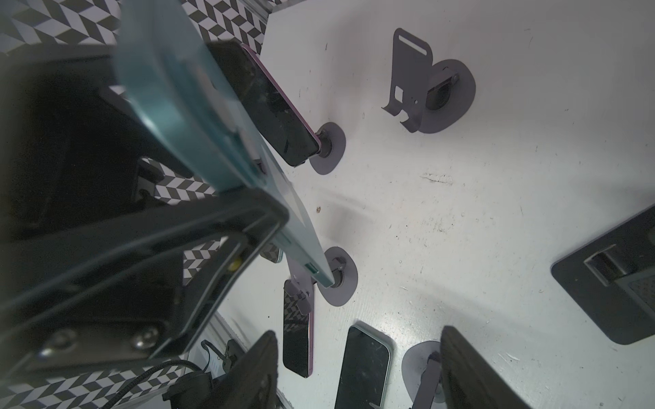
Along the camera's viewing axis, the grey phone stand at (340, 279) is 35.1 cm out.
A straight line from the grey phone stand at (340, 279) to point (205, 16) would be 62.9 cm long.
The depth of point (475, 99) is 27.0 cm.
